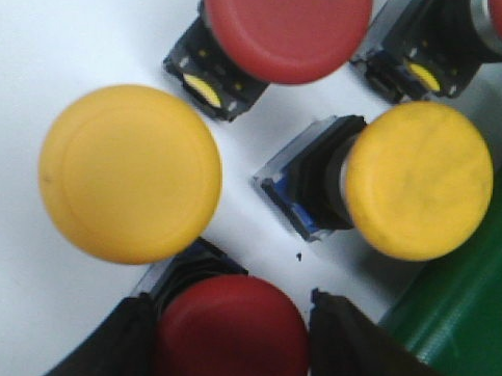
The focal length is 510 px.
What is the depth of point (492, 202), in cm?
14.3
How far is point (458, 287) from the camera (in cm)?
13.8
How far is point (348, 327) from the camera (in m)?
0.102
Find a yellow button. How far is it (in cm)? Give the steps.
Position in the image: (130, 167)
Endpoints: (40, 174), (220, 174)
Apparent size = 220 - 40 = 180 px
True size ≈ 3.7 cm
Depth = focal length · true size / apparent size = 510 · 3.7 / 180 = 10.5 cm
